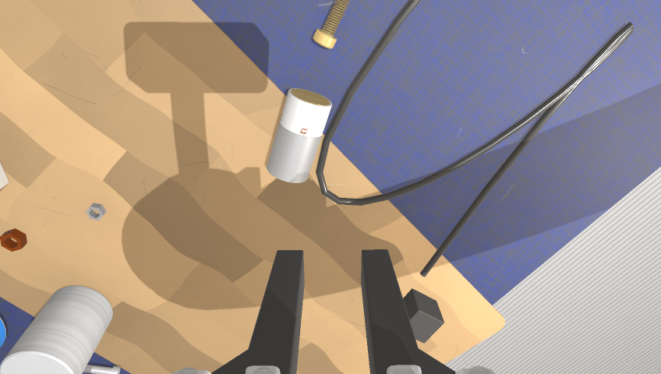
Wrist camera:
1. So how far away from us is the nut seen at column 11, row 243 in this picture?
~30.2cm
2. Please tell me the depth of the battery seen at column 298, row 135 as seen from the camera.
~25.0cm
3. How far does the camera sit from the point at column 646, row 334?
~134.1cm
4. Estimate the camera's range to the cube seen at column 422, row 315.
~31.9cm
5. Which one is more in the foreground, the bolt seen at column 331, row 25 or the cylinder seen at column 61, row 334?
The bolt
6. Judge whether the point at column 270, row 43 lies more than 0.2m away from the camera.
Yes
